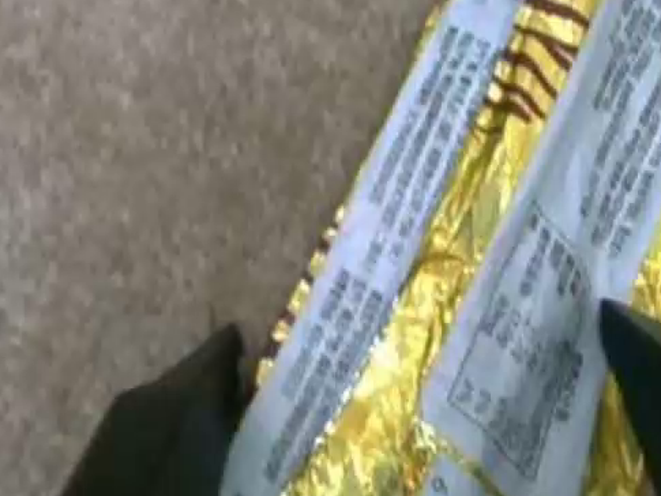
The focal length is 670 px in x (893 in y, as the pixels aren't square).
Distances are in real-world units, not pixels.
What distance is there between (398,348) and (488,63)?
43 millimetres

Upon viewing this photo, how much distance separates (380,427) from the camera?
11.0 cm

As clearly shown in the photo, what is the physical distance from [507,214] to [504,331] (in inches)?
0.60

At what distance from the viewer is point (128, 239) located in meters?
0.12

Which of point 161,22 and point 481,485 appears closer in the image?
point 481,485

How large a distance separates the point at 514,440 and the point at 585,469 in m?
0.01

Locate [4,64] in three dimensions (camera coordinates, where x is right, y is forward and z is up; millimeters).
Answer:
(-61, 132, 26)

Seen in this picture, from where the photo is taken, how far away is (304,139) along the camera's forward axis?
0.13 m

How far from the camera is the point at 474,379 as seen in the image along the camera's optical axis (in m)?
0.11

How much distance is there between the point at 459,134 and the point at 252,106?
3.9cm

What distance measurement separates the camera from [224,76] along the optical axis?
13.1cm

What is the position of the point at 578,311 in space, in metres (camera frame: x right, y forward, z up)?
(0.044, 0.117, -0.008)

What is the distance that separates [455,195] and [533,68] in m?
0.02

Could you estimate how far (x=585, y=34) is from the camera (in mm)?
121

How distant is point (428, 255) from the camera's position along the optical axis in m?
0.12

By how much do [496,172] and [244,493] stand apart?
0.06 metres

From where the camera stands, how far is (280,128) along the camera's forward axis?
0.13 metres

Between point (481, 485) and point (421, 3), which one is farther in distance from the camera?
point (421, 3)

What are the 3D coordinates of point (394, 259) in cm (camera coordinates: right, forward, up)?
(1.1, 11.6, -0.2)

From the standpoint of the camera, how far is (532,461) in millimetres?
109
